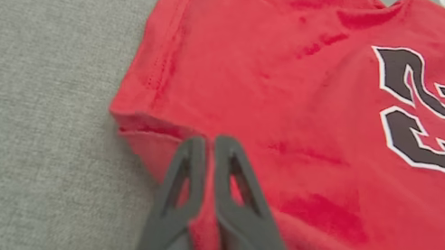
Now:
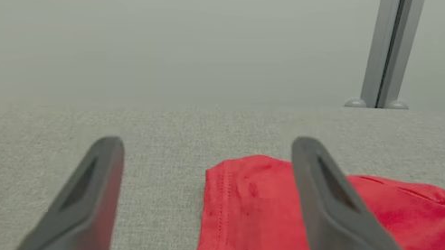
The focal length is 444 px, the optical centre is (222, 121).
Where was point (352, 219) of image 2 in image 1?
on the gripper
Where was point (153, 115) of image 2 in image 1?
out of view
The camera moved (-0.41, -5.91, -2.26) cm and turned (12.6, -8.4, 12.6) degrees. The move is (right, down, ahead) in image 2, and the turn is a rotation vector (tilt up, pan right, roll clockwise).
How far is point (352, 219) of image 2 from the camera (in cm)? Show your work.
In image 1: it moves with the camera, so can't triangulate
Depth ~ 8.0 cm
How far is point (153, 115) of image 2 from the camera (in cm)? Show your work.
In image 1: out of view, so can't triangulate
Depth ~ 41.8 cm
